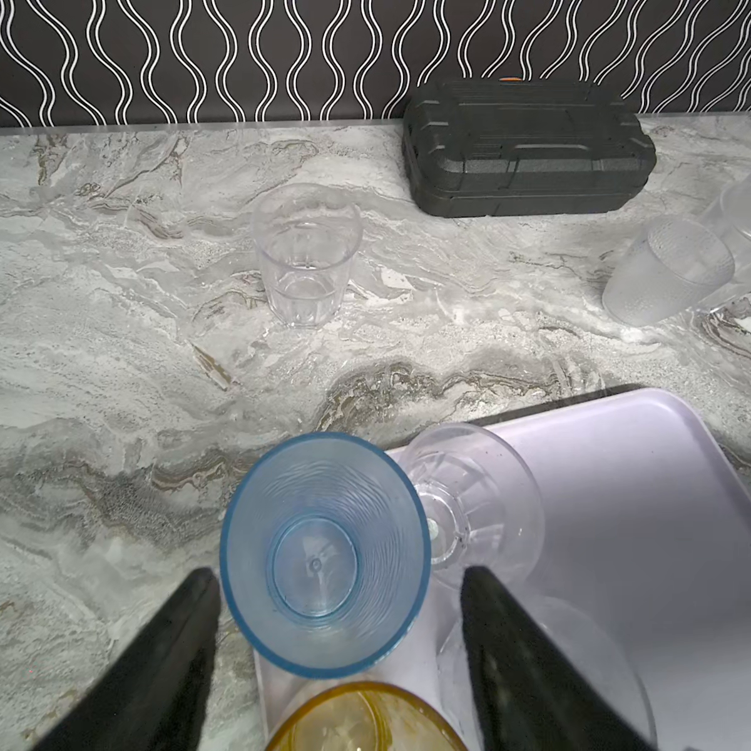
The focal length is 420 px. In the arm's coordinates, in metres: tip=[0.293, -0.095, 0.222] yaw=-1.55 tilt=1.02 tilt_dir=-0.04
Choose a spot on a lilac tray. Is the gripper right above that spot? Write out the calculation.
Lilac tray: at (663, 551)
Going straight down, the gripper lands at: (309, 614)
Error right in the picture ≈ 0.259 m
Error up in the picture ≈ 0.039 m
Picture right, in the arm's axes = (cos(yaw), sin(yaw)) = (cos(-1.55), sin(-1.55)) = (0.021, -1.000)
Picture up, in the arm's axes = (-sin(yaw), cos(yaw)) = (1.000, 0.021)
Move = error right × picture right + error up × picture up = 0.259 × (0.021, -1.000) + 0.039 × (1.000, 0.021) = (0.044, -0.258) m
Goal = tip + move = (0.293, -0.095) + (0.044, -0.258) = (0.337, -0.353) m
Distance to move = √(0.044² + (-0.258)²) = 0.262 m
Lined up (within 0.02 m)? 0.262 ≥ 0.02, so no
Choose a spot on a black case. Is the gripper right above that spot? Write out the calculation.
Black case: at (509, 147)
Going straight down, the gripper lands at: (309, 614)
Error right in the picture ≈ 0.176 m
Error up in the picture ≈ 0.369 m
Picture right, in the arm's axes = (cos(yaw), sin(yaw)) = (cos(-1.55), sin(-1.55)) = (0.021, -1.000)
Picture up, in the arm's axes = (-sin(yaw), cos(yaw)) = (1.000, 0.021)
Move = error right × picture right + error up × picture up = 0.176 × (0.021, -1.000) + 0.369 × (1.000, 0.021) = (0.373, -0.168) m
Goal = tip + move = (0.293, -0.095) + (0.373, -0.168) = (0.666, -0.263) m
Distance to move = √(0.373² + (-0.168)²) = 0.409 m
Lined up (within 0.02 m)? 0.409 ≥ 0.02, so no
